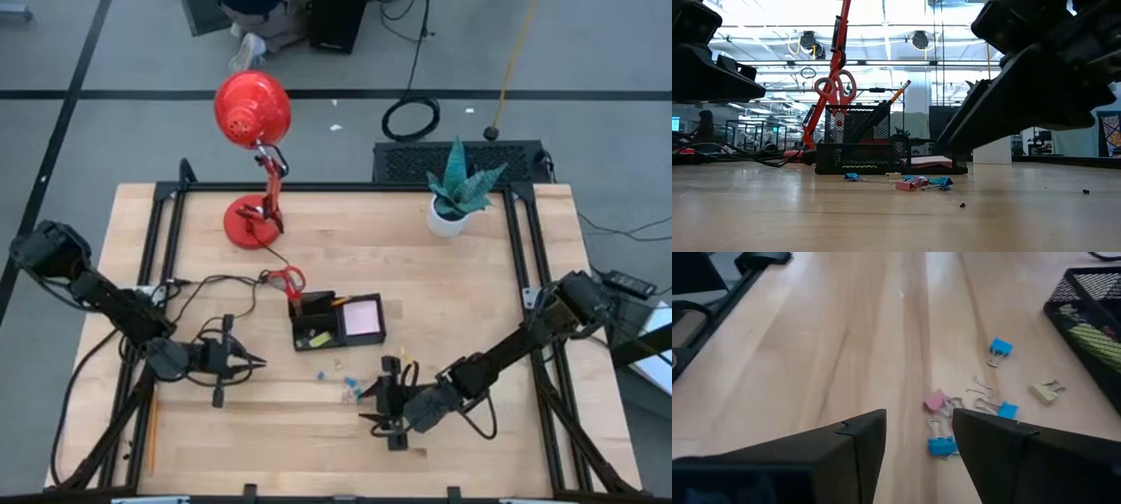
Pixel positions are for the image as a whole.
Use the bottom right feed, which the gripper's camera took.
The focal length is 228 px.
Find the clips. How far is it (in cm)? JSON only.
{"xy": [942, 445], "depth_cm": 13.5}
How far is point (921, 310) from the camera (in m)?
0.21
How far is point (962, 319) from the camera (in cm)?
20.8
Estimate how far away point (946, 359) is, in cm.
17.9
